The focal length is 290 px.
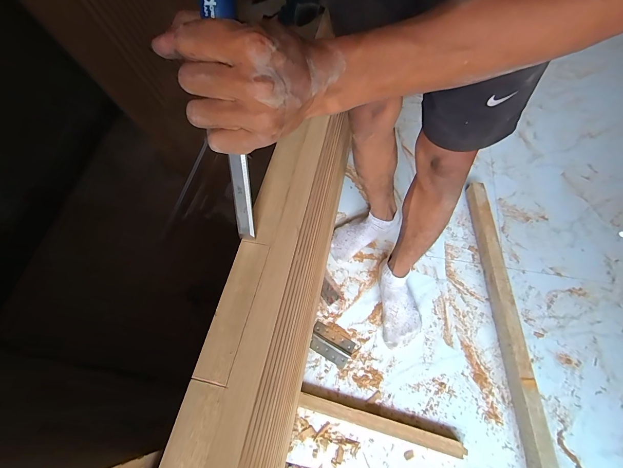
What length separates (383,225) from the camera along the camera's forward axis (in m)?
0.933

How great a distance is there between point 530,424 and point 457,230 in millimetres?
557

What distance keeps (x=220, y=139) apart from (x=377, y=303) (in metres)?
0.770

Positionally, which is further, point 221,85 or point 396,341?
point 396,341

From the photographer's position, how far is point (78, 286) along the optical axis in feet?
3.410

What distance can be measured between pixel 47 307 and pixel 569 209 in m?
1.838

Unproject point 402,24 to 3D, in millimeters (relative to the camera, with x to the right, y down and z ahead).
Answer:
(76, -174, 246)

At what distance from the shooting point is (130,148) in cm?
121.9

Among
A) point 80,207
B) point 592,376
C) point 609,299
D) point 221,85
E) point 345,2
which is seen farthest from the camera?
point 80,207

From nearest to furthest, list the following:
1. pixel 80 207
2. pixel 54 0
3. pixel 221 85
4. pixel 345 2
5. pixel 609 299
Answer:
pixel 221 85 → pixel 345 2 → pixel 54 0 → pixel 609 299 → pixel 80 207

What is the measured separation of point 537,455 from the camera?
66.3 centimetres

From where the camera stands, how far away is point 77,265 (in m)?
1.059

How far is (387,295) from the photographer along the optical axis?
0.834 meters

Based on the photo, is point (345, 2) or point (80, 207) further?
point (80, 207)

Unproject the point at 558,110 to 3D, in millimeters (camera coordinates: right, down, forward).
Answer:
(1059, -527, 1263)

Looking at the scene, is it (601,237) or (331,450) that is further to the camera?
(601,237)

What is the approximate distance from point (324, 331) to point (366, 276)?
8.57 inches

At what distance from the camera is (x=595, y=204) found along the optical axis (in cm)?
101.6

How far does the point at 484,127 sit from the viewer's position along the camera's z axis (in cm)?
46.1

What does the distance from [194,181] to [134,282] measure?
42.7cm

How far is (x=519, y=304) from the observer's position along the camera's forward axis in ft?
2.908

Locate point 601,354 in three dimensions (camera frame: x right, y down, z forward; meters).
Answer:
(0.802, 0.332, 0.816)

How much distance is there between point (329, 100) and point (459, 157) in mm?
327
